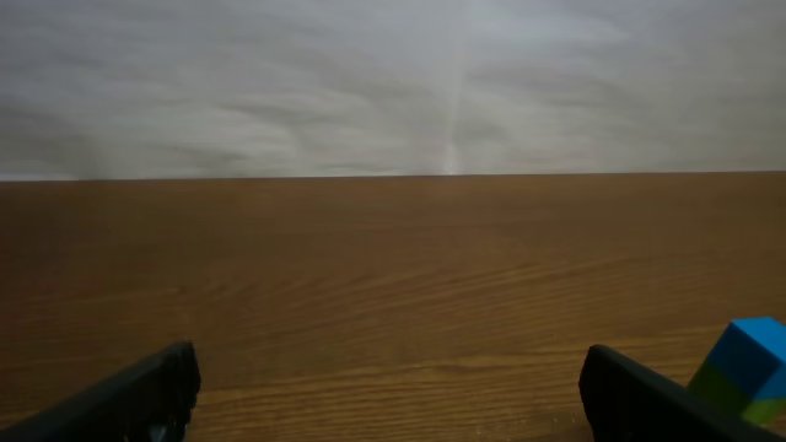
What distance lies between the blue cube @ (747, 354) and the tips of the gripper? Reply in plain English.
The distance separating the blue cube @ (747, 354) from the fingertips is 18.9 cm.
